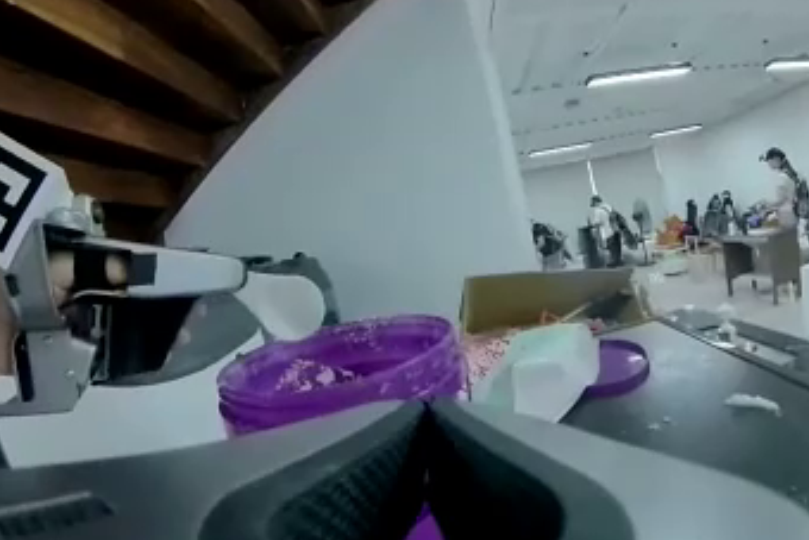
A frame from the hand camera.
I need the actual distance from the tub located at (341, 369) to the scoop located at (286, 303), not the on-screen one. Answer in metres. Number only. 0.084
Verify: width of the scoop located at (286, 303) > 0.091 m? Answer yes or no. no
